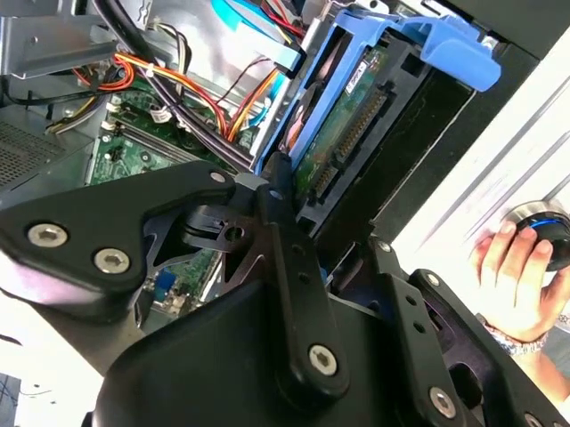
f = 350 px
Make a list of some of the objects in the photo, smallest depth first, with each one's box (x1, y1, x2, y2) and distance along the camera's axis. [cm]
- blue flat cable: [254, 11, 501, 174], 8.8 cm
- green motherboard: [295, 46, 387, 201], 11.2 cm
- black cable: [94, 0, 251, 171], 22.2 cm
- orange wire bundle: [115, 52, 227, 134], 25.4 cm
- blue flat cable: [248, 74, 285, 127], 27.6 cm
- orange wire bundle: [225, 68, 279, 141], 28.8 cm
- orange wire bundle: [72, 59, 135, 92], 30.9 cm
- black cable: [0, 77, 155, 107], 33.3 cm
- green motherboard: [86, 80, 255, 302], 36.1 cm

